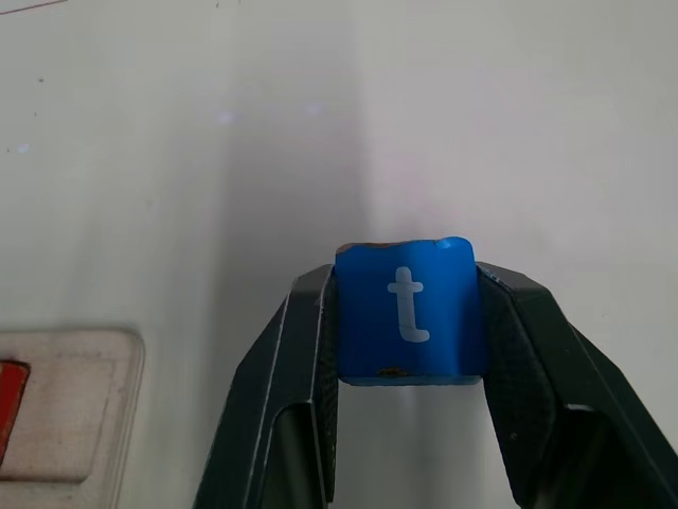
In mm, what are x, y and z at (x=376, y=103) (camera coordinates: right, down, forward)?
(16, -54, 150)

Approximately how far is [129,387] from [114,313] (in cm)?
2.4

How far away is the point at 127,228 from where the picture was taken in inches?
5.48

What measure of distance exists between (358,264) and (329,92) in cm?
8.5

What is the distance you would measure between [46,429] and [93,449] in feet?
0.05

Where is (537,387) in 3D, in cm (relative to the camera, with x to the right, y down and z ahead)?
(3.1, 2.0, 6.3)

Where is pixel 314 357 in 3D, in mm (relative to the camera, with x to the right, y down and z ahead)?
(-3, 16, 66)

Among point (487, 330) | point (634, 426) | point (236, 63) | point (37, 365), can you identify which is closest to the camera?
point (634, 426)

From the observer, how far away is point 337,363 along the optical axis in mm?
88

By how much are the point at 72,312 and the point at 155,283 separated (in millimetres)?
26

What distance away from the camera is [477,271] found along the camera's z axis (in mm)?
92

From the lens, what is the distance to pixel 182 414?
4.29 inches

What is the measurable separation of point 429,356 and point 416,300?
12mm

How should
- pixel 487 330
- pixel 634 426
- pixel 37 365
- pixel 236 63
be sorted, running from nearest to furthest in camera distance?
pixel 634 426 → pixel 487 330 → pixel 37 365 → pixel 236 63

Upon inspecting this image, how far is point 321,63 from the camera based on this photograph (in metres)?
0.16

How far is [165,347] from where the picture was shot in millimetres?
118

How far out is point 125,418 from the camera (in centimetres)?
10.9

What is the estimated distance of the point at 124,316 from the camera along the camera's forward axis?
12.4 centimetres

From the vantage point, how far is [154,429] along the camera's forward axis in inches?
4.23

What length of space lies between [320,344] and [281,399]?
11mm

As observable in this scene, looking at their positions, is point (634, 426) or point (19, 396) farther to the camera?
point (19, 396)

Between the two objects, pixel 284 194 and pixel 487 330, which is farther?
pixel 284 194

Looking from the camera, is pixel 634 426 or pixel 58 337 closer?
pixel 634 426
